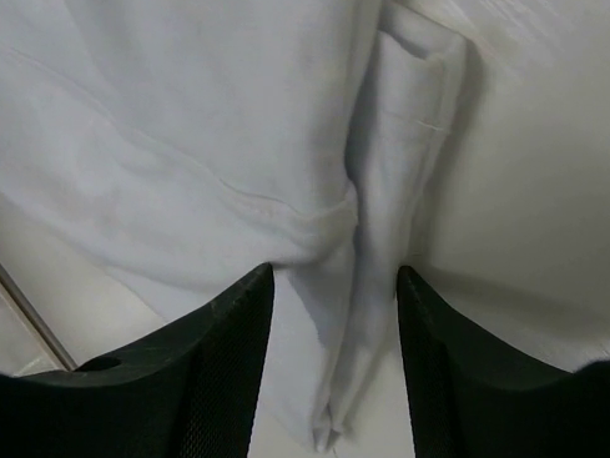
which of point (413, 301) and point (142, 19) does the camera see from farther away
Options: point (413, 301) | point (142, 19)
point (142, 19)
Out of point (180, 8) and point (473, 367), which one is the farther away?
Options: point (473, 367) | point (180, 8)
point (180, 8)
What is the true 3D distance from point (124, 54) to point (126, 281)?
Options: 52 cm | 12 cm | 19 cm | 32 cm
12 cm
